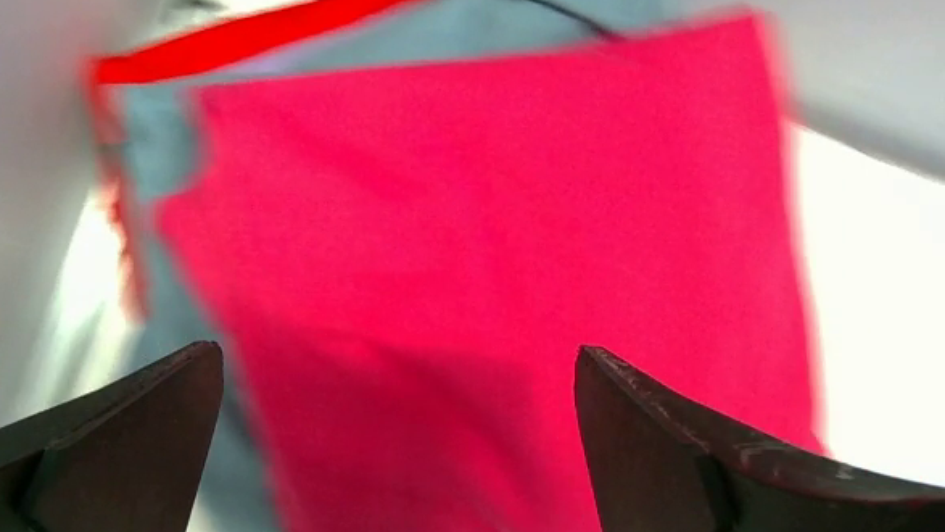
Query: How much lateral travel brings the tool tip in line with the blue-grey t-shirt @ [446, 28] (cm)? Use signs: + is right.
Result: 1.5
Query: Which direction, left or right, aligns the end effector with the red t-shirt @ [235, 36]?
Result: left
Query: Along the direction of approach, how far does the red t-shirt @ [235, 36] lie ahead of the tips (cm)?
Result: 21.3
